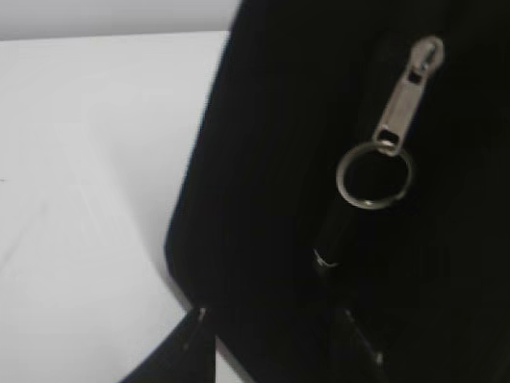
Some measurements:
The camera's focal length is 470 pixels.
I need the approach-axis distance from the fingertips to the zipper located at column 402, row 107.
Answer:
3.7 centimeters.
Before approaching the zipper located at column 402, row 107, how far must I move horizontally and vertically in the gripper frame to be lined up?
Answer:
Right: 3.7 centimeters, up: 5.3 centimeters.
